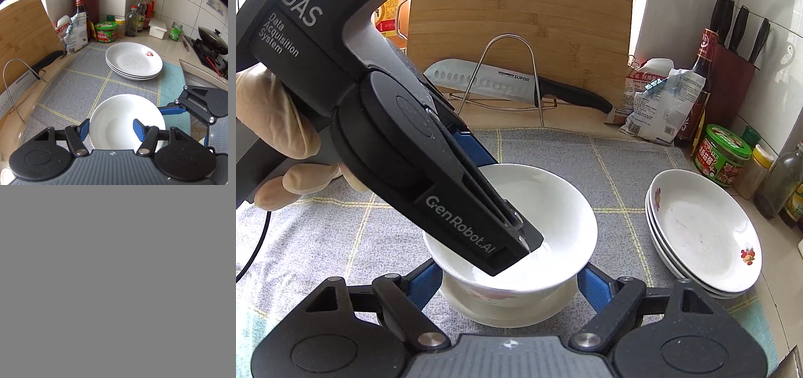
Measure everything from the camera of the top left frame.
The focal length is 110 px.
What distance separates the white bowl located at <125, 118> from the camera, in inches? 6.5 in
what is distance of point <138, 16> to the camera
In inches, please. 15.9 in
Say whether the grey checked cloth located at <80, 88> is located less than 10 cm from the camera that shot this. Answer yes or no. no
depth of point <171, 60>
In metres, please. 0.394 m
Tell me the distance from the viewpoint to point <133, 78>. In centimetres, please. 27.4 cm
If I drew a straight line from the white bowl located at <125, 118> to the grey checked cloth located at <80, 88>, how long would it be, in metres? 0.171 m
